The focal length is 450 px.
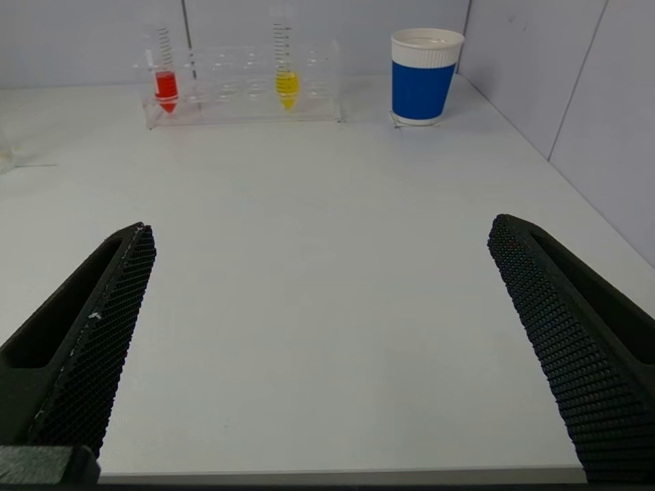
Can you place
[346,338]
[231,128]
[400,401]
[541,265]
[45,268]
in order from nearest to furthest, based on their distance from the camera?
1. [541,265]
2. [400,401]
3. [346,338]
4. [45,268]
5. [231,128]

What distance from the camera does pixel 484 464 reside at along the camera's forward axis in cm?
21.8

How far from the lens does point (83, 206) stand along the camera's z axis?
15.30 inches

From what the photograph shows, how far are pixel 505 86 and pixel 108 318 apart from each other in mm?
567

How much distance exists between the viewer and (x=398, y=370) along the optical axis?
0.259m

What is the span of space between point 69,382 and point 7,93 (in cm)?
75.4

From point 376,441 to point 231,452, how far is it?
0.238ft

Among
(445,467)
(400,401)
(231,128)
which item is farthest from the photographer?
(231,128)

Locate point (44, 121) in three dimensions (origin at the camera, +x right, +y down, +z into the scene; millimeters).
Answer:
(-370, -163, 548)

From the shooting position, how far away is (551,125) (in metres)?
0.458

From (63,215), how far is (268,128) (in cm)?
24.9

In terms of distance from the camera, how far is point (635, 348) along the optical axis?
89 mm

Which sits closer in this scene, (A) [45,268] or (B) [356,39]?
(A) [45,268]

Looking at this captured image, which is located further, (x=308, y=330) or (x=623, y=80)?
(x=623, y=80)

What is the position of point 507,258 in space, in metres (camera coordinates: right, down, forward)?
(0.047, 0.004, 0.121)

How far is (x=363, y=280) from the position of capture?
31.9cm

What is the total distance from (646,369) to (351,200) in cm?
33.3

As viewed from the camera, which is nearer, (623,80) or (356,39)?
(623,80)

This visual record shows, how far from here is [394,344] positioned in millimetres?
275

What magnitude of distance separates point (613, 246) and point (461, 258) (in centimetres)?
12.0

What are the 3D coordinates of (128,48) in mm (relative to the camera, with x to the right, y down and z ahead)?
(-294, -291, 633)

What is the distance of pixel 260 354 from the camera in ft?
0.867

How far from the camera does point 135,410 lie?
23.1 cm
